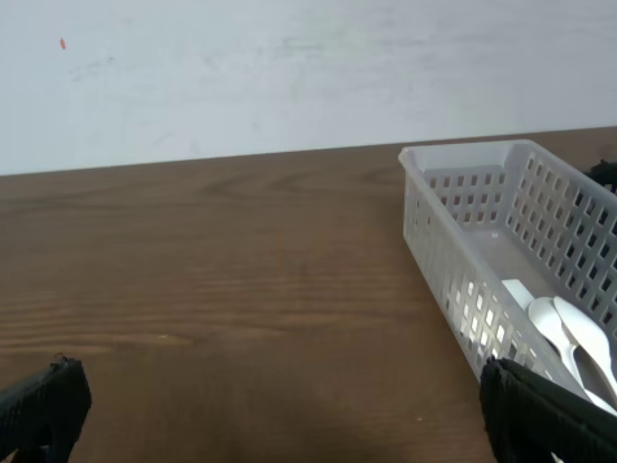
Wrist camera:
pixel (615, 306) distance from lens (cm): 31
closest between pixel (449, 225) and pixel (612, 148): pixel (449, 225)
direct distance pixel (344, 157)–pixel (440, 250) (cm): 30
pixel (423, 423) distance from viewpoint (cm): 26
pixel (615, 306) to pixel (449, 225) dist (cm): 13
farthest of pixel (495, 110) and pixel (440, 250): pixel (495, 110)
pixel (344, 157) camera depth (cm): 59
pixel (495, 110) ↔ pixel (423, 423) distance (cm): 50
